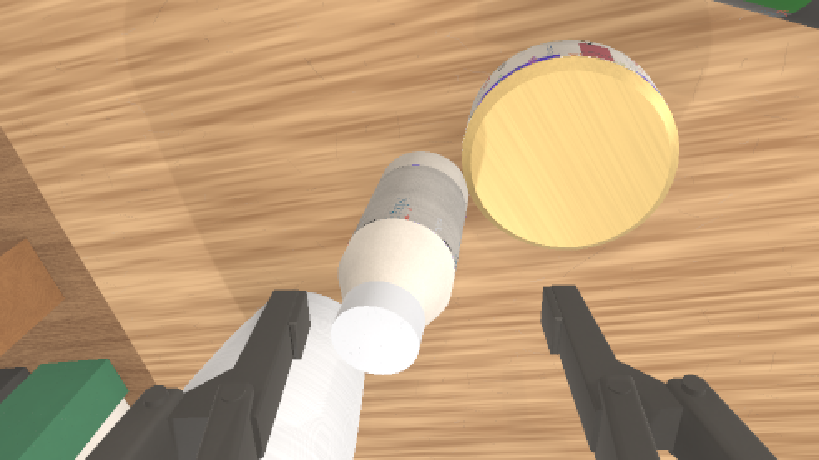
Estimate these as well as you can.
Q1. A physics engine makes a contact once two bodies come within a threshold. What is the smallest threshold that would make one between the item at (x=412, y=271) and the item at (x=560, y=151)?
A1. 0.8 centimeters

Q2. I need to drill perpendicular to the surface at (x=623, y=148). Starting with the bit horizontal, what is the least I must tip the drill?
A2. 90 degrees

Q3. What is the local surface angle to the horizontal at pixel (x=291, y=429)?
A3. 86 degrees

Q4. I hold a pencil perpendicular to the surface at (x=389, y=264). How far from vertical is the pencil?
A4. 66 degrees

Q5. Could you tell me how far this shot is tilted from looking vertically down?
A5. 34 degrees

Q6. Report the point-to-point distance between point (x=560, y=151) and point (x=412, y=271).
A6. 7.6 centimeters

